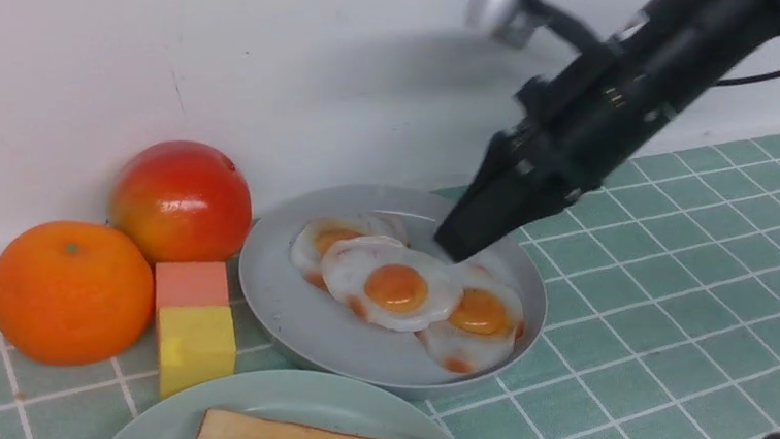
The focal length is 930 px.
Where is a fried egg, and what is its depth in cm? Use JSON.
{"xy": [398, 289], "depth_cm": 57.0}
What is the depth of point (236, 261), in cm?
58.8
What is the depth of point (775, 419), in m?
0.586
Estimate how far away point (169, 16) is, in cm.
52.1
